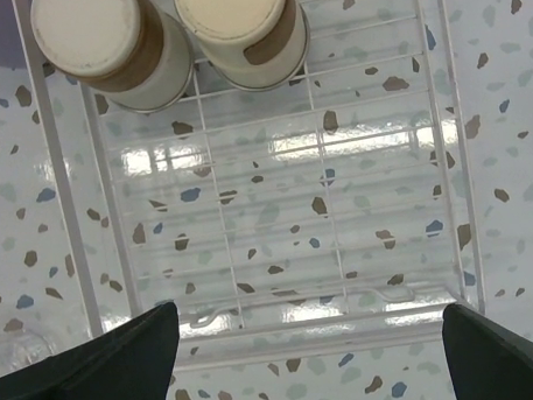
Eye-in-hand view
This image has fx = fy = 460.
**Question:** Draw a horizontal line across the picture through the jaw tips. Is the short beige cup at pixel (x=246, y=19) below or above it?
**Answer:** above

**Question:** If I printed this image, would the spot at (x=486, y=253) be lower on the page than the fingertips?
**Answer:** no

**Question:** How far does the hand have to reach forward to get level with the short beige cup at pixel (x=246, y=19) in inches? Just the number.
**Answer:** 7.3

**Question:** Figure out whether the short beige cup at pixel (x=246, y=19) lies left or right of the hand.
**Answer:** left

